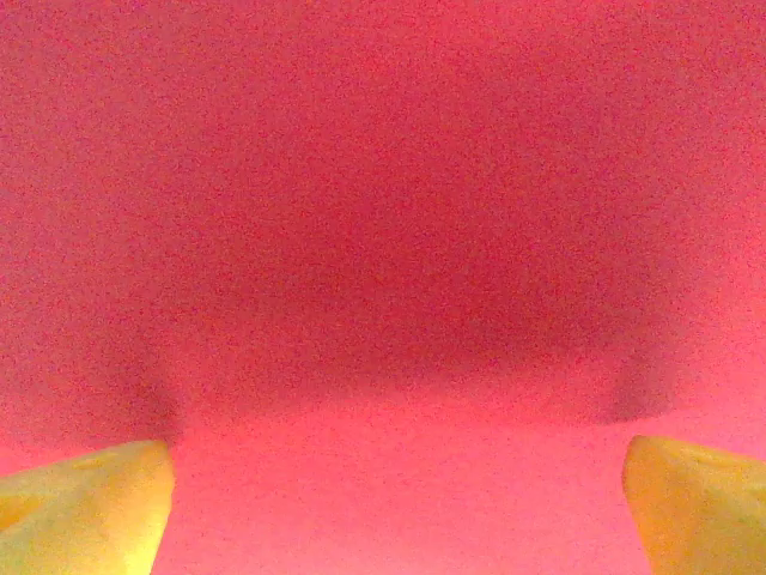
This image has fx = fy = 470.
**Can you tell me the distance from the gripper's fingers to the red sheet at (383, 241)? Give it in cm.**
About 4 cm.

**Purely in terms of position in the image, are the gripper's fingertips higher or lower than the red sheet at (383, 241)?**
Lower.

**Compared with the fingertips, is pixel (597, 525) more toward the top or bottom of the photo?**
Bottom.

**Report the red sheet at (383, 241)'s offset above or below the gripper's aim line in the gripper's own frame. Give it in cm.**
4 cm up.

